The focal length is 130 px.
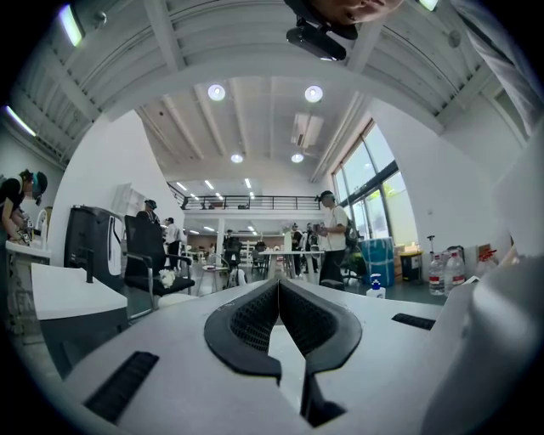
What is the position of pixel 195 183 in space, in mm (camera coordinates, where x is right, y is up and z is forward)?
(-4478, 1827, 6453)

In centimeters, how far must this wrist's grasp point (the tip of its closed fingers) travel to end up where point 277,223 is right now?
651.7

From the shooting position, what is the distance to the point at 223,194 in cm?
712.5

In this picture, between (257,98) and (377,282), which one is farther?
(257,98)

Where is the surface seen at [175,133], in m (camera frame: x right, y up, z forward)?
(-4.788, 3.963, 4.598)

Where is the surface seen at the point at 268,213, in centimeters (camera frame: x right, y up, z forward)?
(-35.9, 13.0, 624.6)

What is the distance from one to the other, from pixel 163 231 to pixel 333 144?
6450 millimetres

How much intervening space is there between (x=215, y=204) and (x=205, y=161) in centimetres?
250.1

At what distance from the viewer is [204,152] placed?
623.0 centimetres

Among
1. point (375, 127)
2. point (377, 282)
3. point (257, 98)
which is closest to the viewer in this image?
point (377, 282)

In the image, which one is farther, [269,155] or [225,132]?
[269,155]

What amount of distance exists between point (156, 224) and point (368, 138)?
5.41 metres

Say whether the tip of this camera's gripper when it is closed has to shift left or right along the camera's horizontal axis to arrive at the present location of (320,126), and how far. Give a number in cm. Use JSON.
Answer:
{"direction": "right", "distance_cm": 169.4}

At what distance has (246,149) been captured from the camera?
238.10 inches

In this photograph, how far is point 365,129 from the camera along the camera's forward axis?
316.4 centimetres

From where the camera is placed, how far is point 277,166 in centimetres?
660.7

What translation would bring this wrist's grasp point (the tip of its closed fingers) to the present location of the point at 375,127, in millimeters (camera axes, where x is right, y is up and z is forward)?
(2982, 2715, 2705)

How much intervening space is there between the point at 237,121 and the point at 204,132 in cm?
178.1

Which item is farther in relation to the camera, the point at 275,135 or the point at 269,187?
the point at 269,187

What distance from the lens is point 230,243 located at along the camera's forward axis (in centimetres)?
360.9

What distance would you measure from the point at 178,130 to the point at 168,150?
172.5 cm

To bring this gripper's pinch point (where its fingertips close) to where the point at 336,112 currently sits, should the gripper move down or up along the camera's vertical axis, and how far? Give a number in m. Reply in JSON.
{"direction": "up", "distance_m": 3.827}

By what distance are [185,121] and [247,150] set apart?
3.34 meters

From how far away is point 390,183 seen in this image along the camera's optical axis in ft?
8.70

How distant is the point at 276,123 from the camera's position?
15.432 ft

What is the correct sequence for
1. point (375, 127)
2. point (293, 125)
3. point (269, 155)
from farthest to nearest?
point (269, 155), point (293, 125), point (375, 127)

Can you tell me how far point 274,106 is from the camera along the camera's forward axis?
396.1cm
